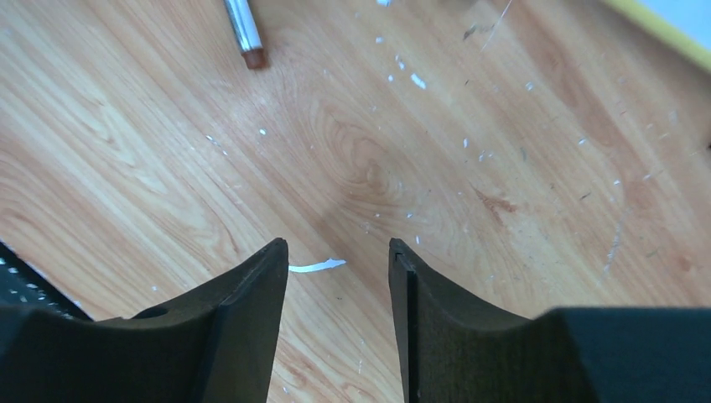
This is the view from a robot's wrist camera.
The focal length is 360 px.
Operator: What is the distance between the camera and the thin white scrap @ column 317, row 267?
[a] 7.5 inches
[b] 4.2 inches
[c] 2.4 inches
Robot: [a] 7.5 inches
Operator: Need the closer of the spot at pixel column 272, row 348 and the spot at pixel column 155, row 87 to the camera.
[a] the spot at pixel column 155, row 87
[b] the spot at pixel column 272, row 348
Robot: [b] the spot at pixel column 272, row 348
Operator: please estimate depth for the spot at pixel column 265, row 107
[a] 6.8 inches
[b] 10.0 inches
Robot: [a] 6.8 inches
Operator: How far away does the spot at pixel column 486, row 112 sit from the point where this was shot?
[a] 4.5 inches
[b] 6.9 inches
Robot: [b] 6.9 inches
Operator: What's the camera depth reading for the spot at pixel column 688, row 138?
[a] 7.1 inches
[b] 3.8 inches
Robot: [a] 7.1 inches
